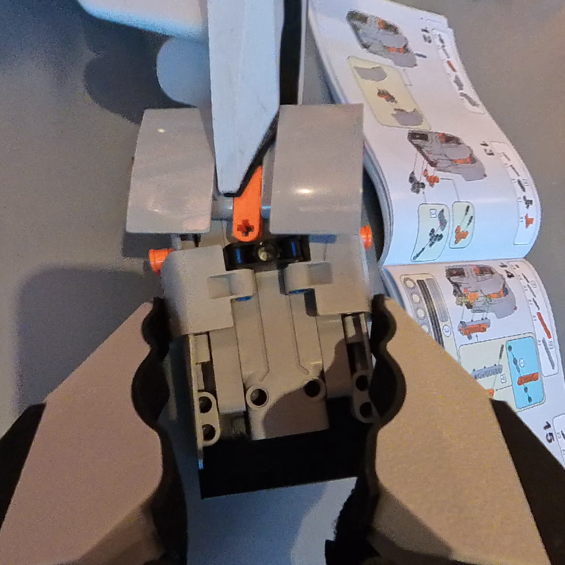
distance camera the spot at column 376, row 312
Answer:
0.124 m
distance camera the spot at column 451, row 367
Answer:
0.099 m
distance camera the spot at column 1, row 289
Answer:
0.143 m
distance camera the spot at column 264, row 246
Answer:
0.125 m
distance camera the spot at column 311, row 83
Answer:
0.251 m
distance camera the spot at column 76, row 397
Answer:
0.088 m
